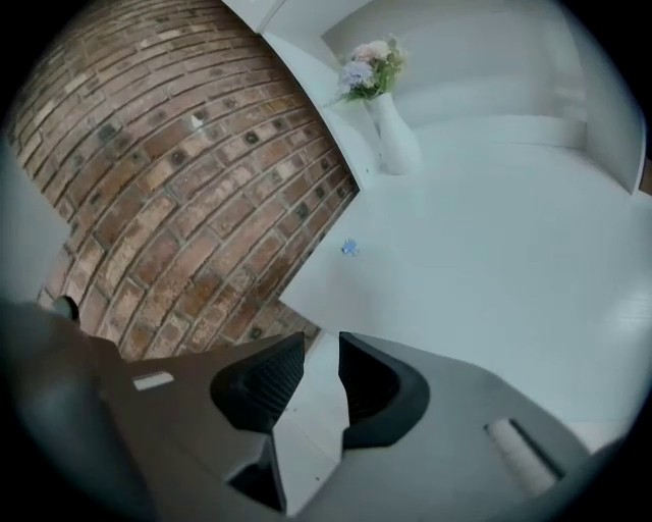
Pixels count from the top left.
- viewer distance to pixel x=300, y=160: 16.4 in
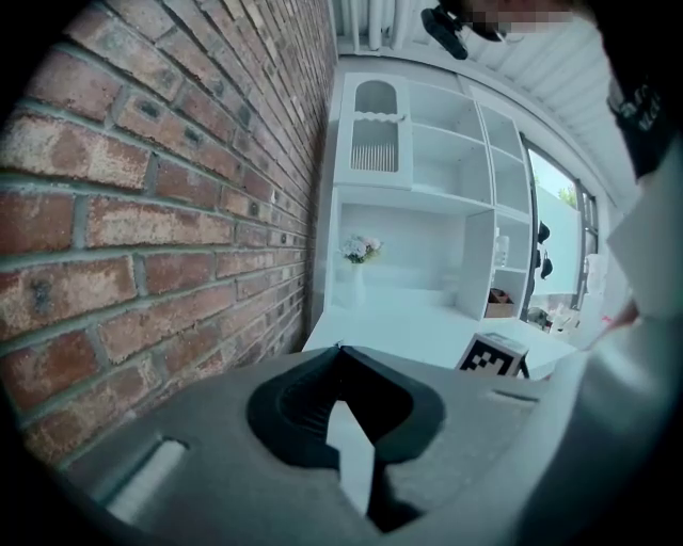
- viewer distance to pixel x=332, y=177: 34.0 in
